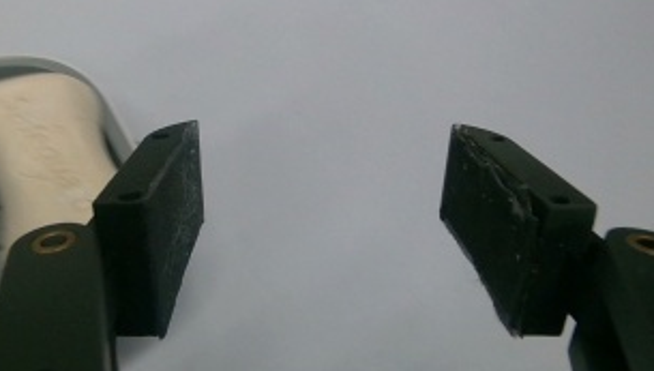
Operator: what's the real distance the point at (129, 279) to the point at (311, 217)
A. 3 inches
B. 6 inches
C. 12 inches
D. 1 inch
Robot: B. 6 inches
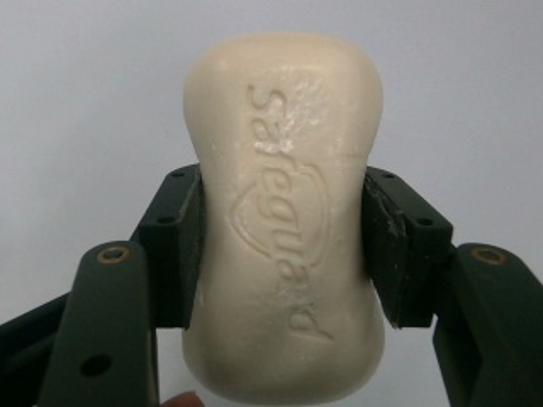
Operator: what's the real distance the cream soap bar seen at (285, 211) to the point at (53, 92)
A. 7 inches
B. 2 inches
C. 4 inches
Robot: A. 7 inches
